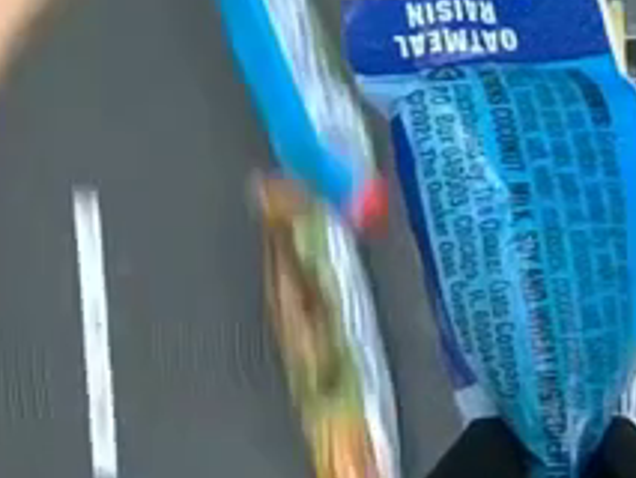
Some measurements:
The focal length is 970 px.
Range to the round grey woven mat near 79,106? 36.8 cm
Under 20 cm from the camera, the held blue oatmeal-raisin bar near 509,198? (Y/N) Y
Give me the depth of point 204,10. 35.4 cm
